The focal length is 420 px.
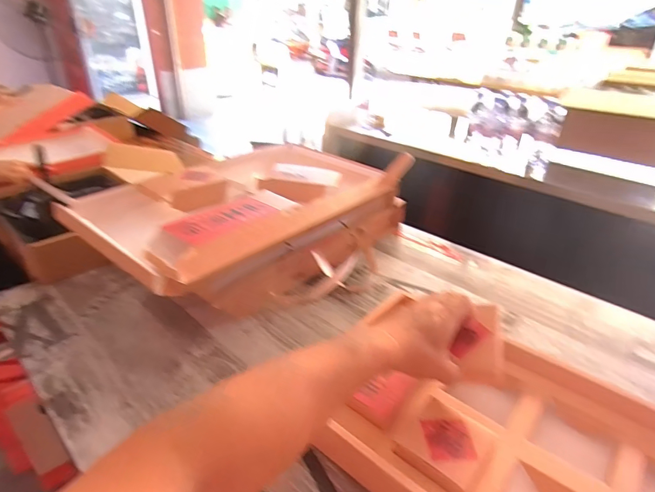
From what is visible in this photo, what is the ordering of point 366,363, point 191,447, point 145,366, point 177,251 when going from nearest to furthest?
point 191,447 < point 366,363 < point 177,251 < point 145,366

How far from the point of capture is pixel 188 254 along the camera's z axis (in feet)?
1.835

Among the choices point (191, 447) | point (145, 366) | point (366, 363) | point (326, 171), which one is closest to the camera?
point (191, 447)

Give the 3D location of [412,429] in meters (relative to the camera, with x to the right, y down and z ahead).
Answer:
(0.098, 0.210, 0.479)

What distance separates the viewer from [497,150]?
123.1cm

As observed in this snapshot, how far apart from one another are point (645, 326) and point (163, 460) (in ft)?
2.586

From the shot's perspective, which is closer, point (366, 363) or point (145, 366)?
point (366, 363)

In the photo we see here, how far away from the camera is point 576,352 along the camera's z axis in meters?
0.654

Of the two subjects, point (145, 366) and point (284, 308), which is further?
point (284, 308)

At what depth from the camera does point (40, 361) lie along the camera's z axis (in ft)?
2.069

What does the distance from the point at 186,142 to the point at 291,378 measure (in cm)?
175.4

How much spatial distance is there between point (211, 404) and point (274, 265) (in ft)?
1.475

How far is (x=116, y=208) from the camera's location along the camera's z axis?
2.300 ft

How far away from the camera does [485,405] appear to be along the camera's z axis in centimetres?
57.1

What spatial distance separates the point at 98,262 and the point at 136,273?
0.440m

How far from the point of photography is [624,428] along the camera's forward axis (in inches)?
19.47

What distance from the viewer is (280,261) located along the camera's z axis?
2.419ft

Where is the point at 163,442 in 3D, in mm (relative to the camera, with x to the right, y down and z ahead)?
(-100, 120, 257)

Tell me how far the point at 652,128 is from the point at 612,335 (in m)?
0.774

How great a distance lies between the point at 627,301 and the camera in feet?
5.176

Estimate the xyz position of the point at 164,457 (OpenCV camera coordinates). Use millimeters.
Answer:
(-98, 127, 253)

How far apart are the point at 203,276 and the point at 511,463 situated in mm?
430

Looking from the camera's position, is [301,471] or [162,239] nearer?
[301,471]
